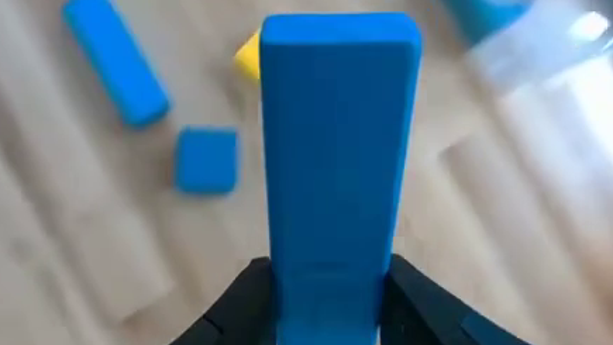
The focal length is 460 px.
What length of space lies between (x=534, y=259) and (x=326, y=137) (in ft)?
0.902

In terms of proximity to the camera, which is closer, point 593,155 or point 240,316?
point 240,316

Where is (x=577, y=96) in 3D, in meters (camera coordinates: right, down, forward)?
(0.189, -0.053, 0.335)

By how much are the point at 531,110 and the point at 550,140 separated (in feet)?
0.078

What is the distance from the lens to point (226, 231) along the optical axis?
0.257m

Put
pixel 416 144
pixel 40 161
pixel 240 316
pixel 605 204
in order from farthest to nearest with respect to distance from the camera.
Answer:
pixel 605 204 → pixel 416 144 → pixel 40 161 → pixel 240 316

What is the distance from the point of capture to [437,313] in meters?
0.075

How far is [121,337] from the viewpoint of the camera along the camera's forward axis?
232 mm

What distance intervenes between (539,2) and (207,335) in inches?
14.07

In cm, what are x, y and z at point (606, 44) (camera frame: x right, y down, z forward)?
(21.7, -9.2, 34.9)

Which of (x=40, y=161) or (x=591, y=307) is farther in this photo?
(x=591, y=307)

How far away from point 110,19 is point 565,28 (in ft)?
1.006

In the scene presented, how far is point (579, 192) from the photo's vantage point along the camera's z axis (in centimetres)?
32.1

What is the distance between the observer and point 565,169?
32.2 cm

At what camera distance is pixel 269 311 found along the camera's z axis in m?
0.079

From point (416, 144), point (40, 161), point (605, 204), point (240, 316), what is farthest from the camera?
point (605, 204)

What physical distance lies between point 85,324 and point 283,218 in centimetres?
19.5

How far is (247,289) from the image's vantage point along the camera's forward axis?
3.36 inches

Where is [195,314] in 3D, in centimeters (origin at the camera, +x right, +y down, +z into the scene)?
(-6.1, 7.8, 24.4)

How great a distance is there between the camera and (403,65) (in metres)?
0.072

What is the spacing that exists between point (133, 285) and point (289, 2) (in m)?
0.194

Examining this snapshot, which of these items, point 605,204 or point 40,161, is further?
point 605,204

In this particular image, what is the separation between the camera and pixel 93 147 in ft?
0.810
